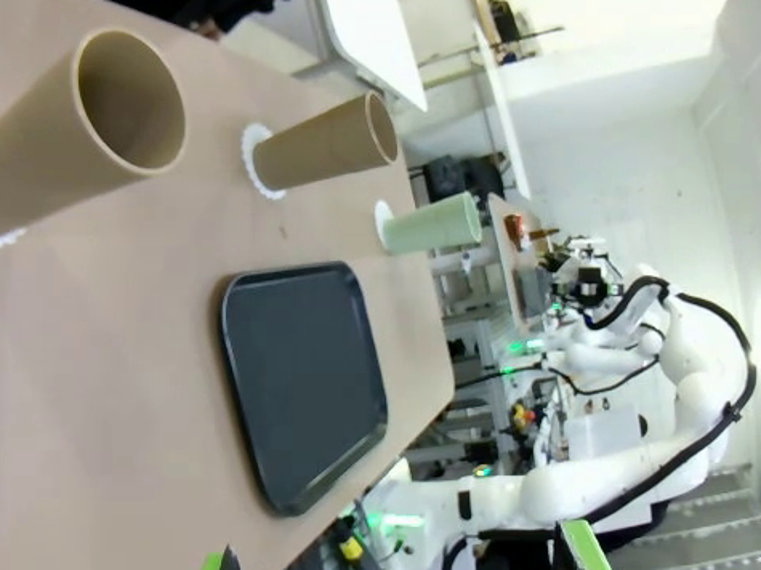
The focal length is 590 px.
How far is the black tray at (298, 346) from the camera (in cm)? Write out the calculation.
Physical size ≈ 26.1 cm
Opposite edges: (281, 270), (331, 484)
Size in the image = √((331 − 281)² + (484 − 270)²) = 220 px
Depth = focal length × physical size / size in the image = 590 × 26.1 / 220 = 70.0 cm
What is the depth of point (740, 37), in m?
3.008
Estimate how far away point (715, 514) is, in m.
4.107
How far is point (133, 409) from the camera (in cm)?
43.6
